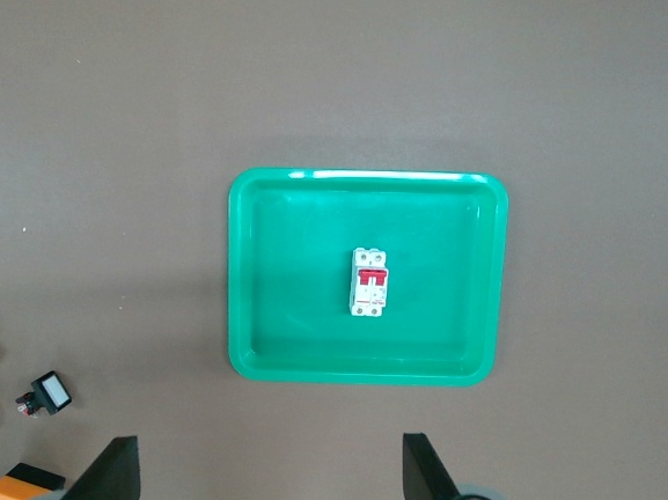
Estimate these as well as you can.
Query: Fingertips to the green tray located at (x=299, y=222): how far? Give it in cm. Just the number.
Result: 42.2
